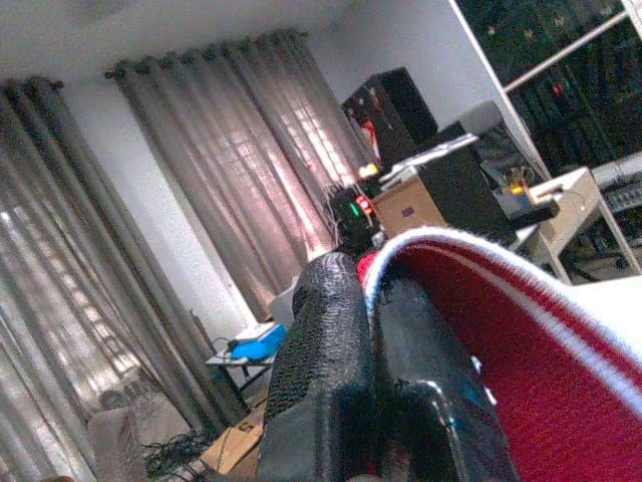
Estimate depth: point (568, 457). Report lengths in centimetres. Leave out the unit.
7.7

point (536, 345) further than 4 centimeters from cam
yes

Report the depth value at point (474, 239). Report lengths in centimetres. Leave out the unit.
7.9

How much distance separates the camera from point (580, 437), in centimetres? Leave out the unit.
7.5

Can you tell how far point (435, 268) is from the camera, in centimetres? Leave out the unit.
8.3

Point (479, 292) — depth, in centimetres? Leave out the unit.
8.4

please estimate depth for point (474, 243)
Report lengths in centimetres. Leave out the unit.
7.8

